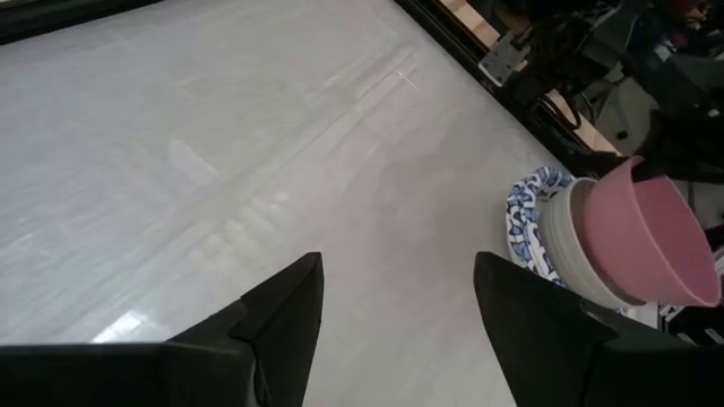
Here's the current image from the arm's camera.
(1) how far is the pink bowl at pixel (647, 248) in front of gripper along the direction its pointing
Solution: 0.193 meters
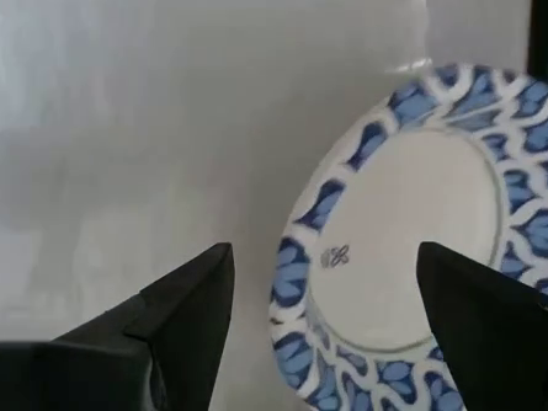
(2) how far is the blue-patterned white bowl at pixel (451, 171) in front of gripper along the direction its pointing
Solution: 0.106 meters
